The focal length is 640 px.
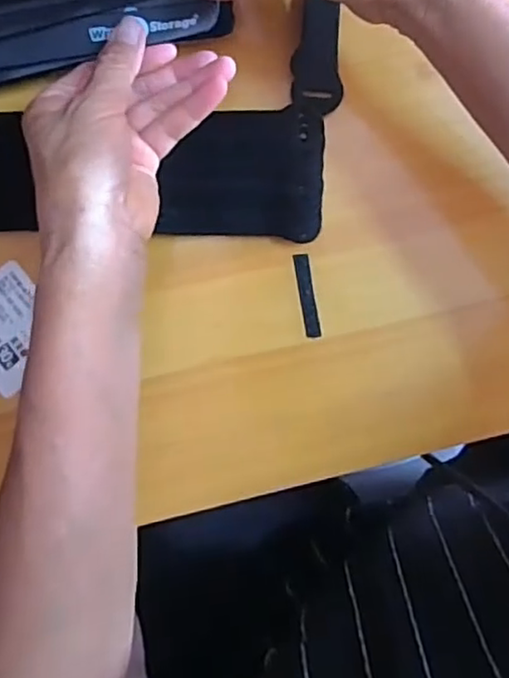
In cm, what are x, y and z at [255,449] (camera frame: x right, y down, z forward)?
(0.2, 5.8, 39.5)

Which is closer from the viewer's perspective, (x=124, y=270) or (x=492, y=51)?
(x=492, y=51)

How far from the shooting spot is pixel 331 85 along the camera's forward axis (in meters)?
0.340

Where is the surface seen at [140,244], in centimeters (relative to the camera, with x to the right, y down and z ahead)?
(-5.2, -4.6, 29.5)

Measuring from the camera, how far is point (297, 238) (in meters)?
0.353

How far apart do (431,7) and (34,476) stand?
26.0 cm

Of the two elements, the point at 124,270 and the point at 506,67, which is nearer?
the point at 506,67

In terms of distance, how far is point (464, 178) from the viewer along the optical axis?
35.8cm

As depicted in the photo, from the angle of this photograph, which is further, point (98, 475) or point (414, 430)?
point (414, 430)

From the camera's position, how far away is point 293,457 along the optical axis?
396 millimetres

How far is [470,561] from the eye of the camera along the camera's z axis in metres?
0.348

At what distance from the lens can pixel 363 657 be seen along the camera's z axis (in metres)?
0.309

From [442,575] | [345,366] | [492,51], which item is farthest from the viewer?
[345,366]

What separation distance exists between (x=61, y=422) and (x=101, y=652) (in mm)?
99

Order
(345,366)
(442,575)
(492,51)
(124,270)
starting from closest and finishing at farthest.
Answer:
(492,51)
(124,270)
(442,575)
(345,366)

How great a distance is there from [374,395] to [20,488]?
0.190 metres

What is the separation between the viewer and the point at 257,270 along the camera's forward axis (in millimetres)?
366

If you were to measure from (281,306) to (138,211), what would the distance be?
4.37 inches

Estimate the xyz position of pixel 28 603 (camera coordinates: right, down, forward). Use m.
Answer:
(-0.090, 0.100, 0.298)

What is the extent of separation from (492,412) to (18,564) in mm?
251

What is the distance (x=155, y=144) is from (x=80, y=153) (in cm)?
5.8

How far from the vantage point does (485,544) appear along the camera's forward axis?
14.04 inches

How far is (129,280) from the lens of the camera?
0.295m
